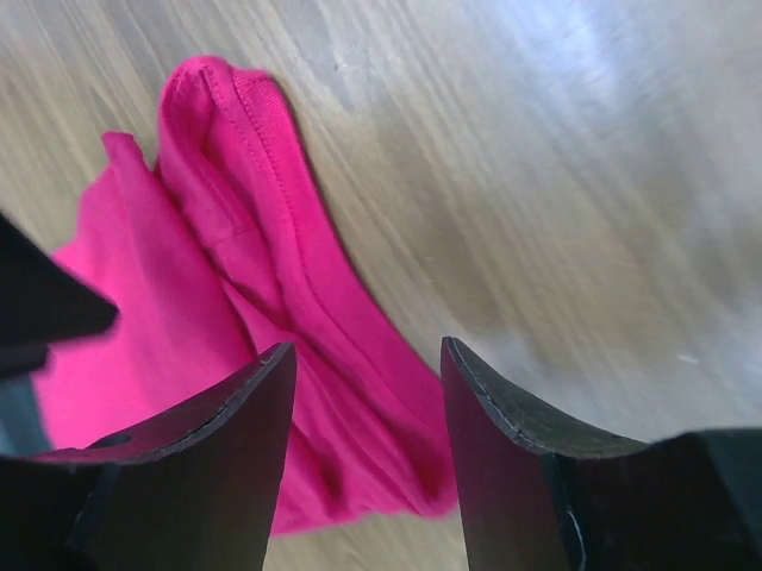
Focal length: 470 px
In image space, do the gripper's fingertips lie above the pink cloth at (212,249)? No.
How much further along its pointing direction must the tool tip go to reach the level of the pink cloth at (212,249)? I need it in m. Along the gripper's pointing direction, the pink cloth at (212,249) lies ahead of the fingertips by 0.079 m.
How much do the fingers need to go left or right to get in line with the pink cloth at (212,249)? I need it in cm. Measured sideways from the fingers, the position of the pink cloth at (212,249) is 7.7 cm to the left.
